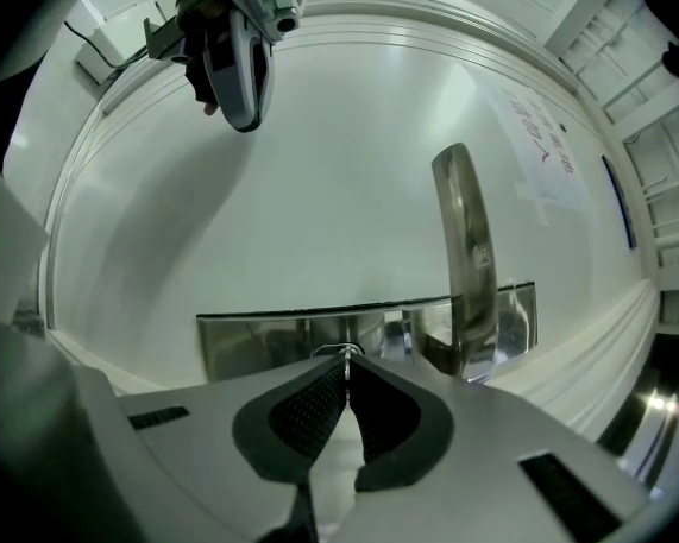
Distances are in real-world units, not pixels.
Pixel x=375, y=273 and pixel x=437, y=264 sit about 5.5 cm from each other.
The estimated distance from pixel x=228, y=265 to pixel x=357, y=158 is 15.7 cm.
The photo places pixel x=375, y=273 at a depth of 14.4 cm.
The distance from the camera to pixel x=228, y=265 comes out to 15.0 cm.
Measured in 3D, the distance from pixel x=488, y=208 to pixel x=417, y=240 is 9.2 cm.
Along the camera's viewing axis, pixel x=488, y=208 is 14.5 cm out.
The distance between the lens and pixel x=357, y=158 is 15.6 cm.
